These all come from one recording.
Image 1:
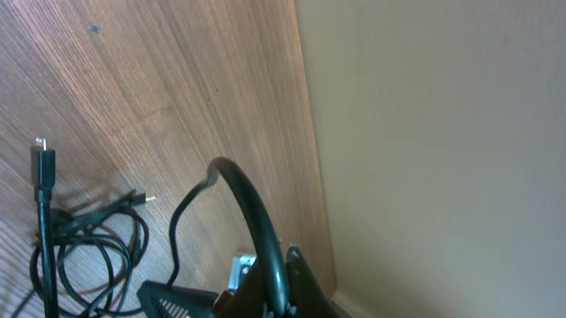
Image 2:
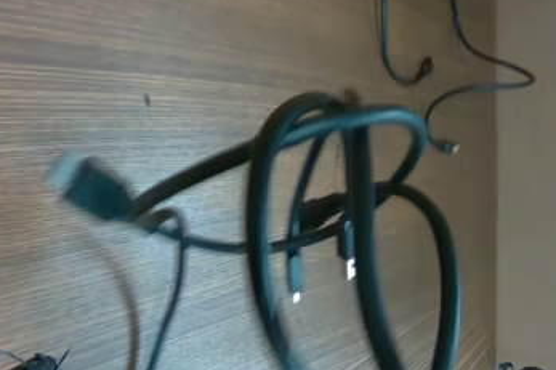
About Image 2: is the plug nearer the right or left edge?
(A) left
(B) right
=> (A)
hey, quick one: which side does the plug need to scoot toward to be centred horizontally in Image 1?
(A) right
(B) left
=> (A)
